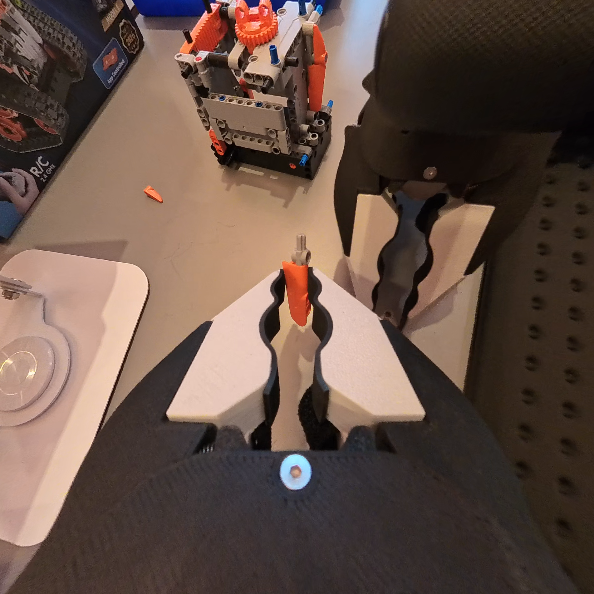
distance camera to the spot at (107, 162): 0.291 m
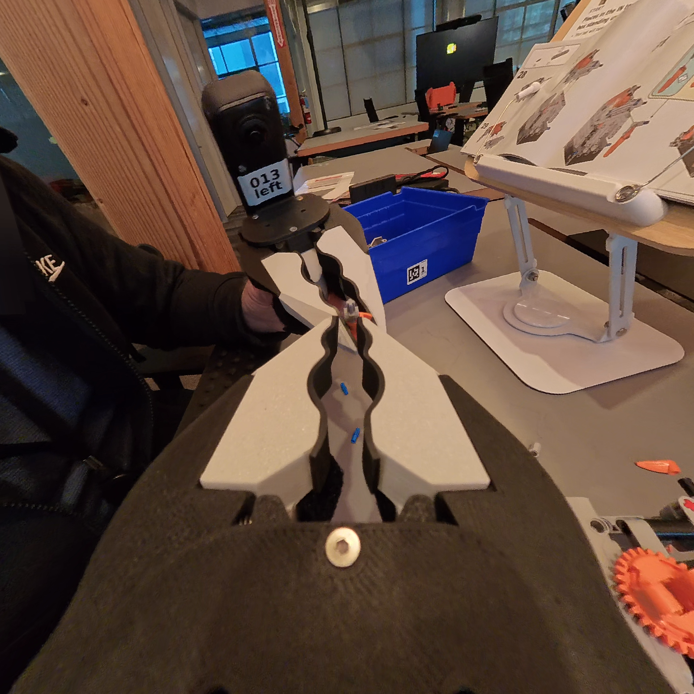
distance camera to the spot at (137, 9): 2.944 m
